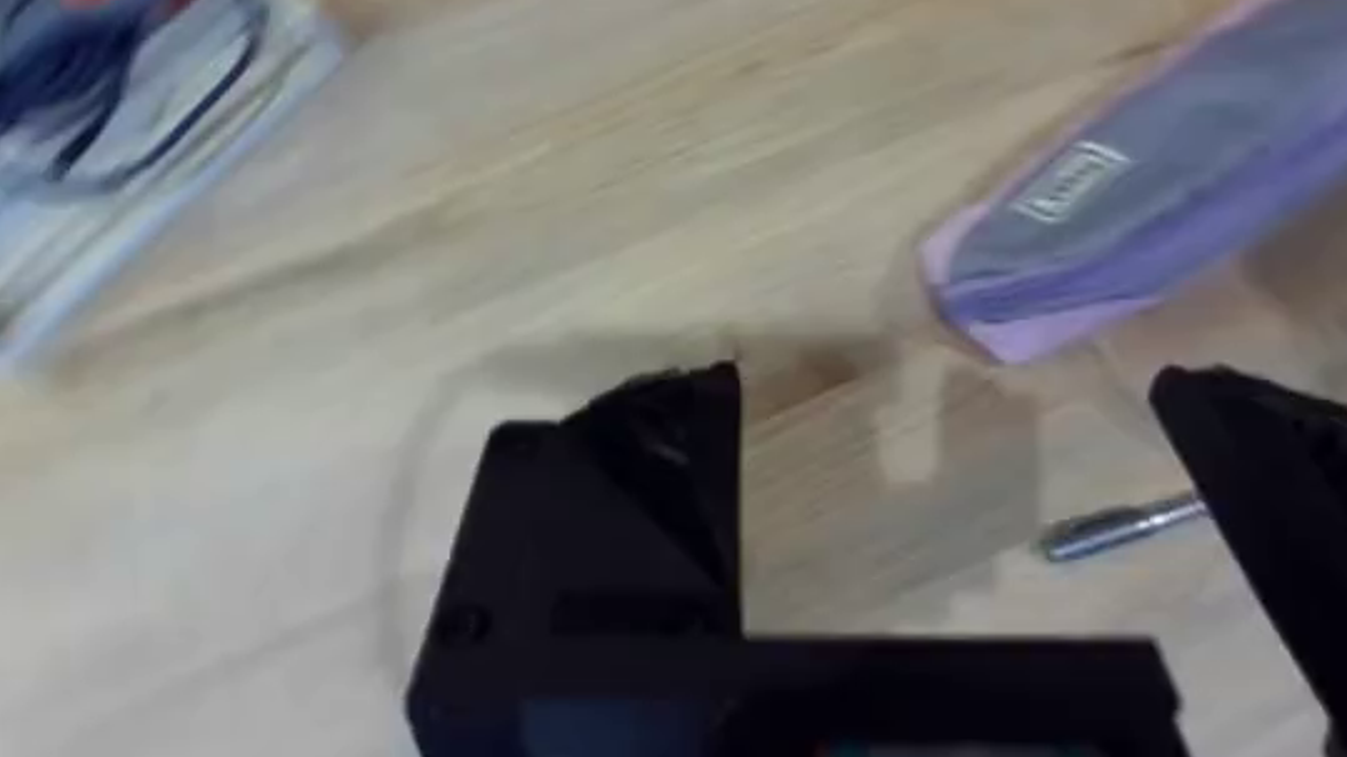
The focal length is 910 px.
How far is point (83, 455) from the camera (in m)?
0.37
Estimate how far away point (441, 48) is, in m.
0.40
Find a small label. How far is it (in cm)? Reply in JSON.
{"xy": [1090, 163], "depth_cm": 35.0}
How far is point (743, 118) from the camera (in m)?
0.40
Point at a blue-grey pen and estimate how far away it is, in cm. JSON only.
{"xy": [1080, 535], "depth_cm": 38.3}
